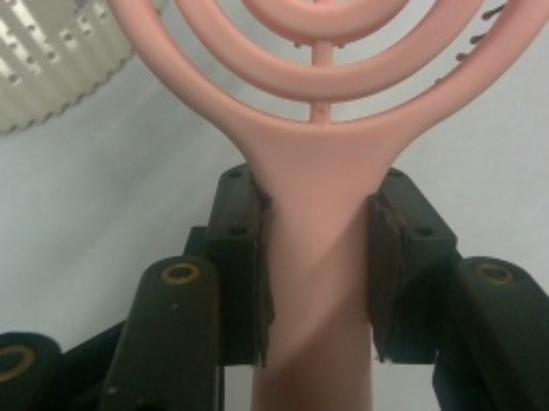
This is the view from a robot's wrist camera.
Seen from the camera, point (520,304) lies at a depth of 6.3 centimeters.
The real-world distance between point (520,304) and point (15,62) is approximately 16.6 centimeters.
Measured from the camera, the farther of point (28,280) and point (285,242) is point (28,280).
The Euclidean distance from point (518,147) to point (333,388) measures 15.3 centimeters.
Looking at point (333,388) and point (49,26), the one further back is point (49,26).
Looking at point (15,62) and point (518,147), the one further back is point (518,147).
